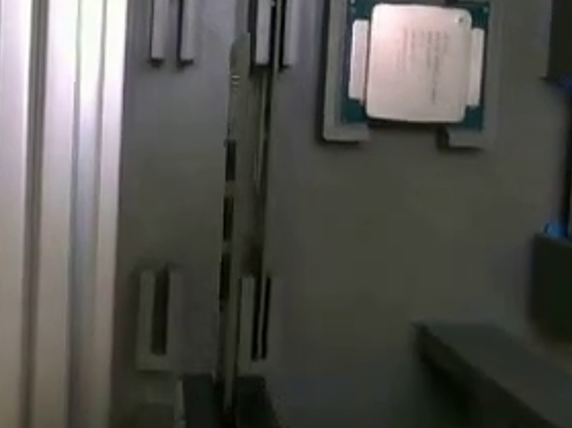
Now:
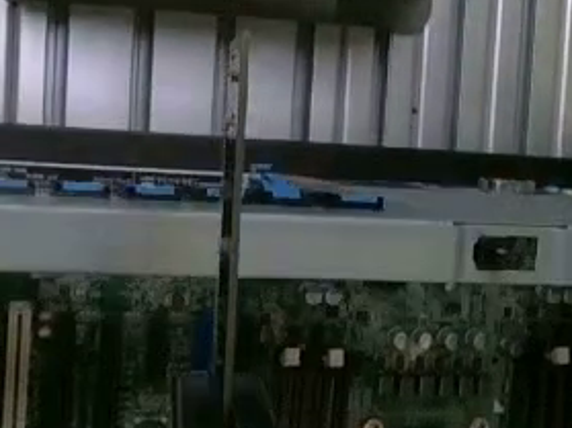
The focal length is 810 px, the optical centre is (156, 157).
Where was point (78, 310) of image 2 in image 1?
out of view
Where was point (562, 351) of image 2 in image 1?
out of view
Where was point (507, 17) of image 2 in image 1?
out of view
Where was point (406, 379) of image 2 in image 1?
out of view
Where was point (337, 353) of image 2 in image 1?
out of view
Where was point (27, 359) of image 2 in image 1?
out of view
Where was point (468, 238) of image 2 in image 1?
out of view
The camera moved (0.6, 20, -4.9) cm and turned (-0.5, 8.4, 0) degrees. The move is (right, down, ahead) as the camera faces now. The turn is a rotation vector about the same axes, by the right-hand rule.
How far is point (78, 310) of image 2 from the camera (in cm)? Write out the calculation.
Same point in image 1: out of view, so can't triangulate
Depth ≈ 35.3 cm
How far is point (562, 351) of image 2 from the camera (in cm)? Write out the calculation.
Same point in image 1: out of view, so can't triangulate
Depth ≈ 37.7 cm
